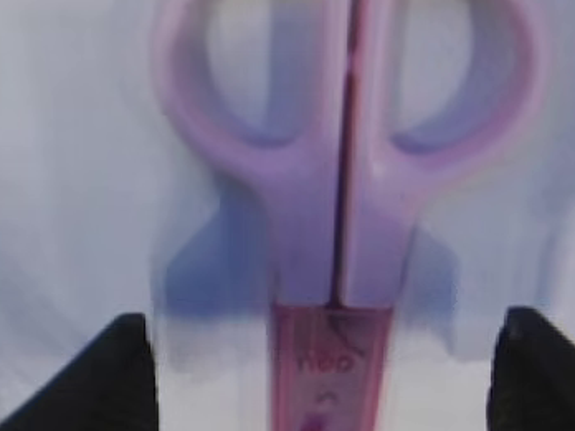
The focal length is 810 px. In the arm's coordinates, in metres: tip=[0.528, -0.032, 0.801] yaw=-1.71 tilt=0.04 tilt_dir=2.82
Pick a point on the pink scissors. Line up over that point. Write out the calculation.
Pink scissors: at (342, 212)
Going straight down, the gripper lands at: (321, 333)
Offset right in the picture: about 0.003 m
Offset up in the picture: about 0.019 m
Picture right, in the arm's axes = (cos(yaw), sin(yaw)) = (cos(-1.71), sin(-1.71)) = (-0.139, -0.990)
Picture up, in the arm's axes = (-sin(yaw), cos(yaw)) = (0.990, -0.139)
Move = offset right * picture right + offset up * picture up = 0.003 * (-0.139, -0.990) + 0.019 * (0.990, -0.139) = (0.018, -0.006) m
New position = tip + move = (0.528, -0.032) + (0.018, -0.006) = (0.546, -0.038) m
Length of the move = sqrt(0.018^2 + (-0.006)^2) = 0.019 m
Already lined up (within 0.02 m)? 0.019 < 0.02, so yes
